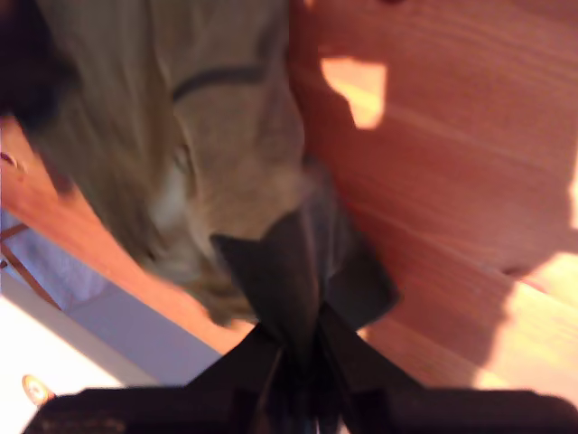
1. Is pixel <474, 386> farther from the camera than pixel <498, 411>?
Yes.
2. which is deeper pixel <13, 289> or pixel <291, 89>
pixel <13, 289>
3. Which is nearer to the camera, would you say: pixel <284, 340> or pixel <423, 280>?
pixel <284, 340>
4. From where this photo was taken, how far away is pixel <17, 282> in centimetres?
35.4
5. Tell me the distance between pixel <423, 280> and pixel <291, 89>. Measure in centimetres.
11.1
